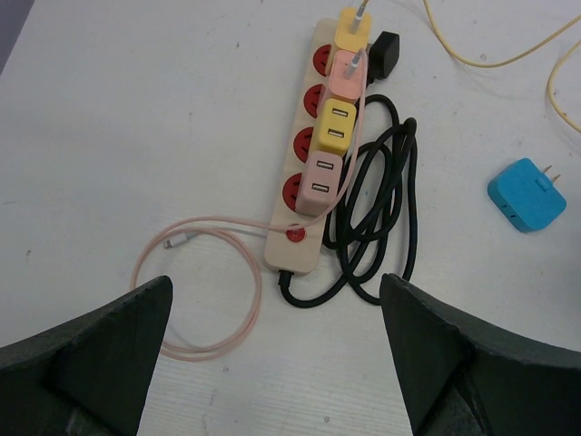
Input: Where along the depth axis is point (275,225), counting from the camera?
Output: Close to 29.0 cm.
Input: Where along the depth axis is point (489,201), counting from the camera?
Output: Close to 34.9 cm.
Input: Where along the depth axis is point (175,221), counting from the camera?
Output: Close to 31.2 cm.
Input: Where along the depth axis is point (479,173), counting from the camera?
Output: Close to 35.5 cm.
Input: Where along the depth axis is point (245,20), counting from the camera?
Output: Close to 36.5 cm.
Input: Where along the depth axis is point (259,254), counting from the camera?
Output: Close to 31.3 cm.
